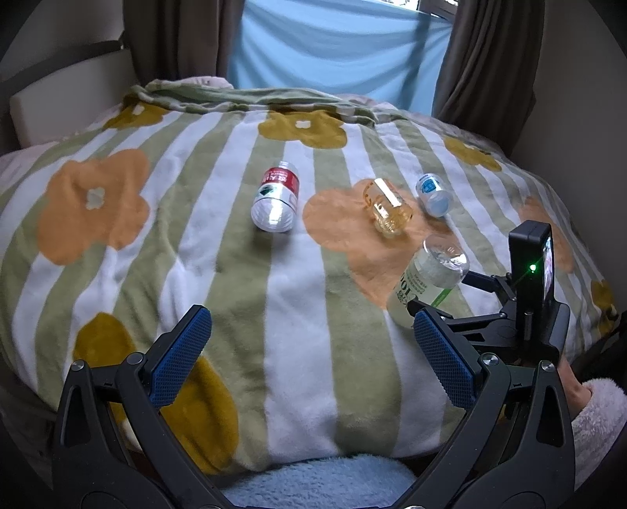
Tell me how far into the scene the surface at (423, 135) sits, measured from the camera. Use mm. The surface at (423, 135) sits about 632 mm away.
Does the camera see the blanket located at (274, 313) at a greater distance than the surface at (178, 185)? no
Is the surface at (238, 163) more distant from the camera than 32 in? no
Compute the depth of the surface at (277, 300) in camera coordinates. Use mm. Close to 250 mm.
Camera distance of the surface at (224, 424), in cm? About 16.4 cm.
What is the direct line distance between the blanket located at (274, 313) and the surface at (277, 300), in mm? About 16 mm apart.
